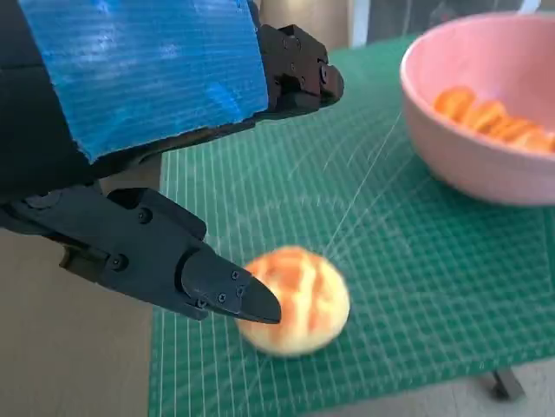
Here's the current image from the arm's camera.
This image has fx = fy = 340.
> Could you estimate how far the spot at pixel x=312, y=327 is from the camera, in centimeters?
21 cm
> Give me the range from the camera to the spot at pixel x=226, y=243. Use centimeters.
30 cm
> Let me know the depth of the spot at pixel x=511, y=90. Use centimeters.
33 cm
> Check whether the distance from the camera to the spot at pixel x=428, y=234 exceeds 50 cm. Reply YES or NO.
NO
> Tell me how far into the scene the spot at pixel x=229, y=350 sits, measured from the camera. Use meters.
0.24 m
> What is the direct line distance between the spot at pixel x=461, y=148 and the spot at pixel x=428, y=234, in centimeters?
9 cm
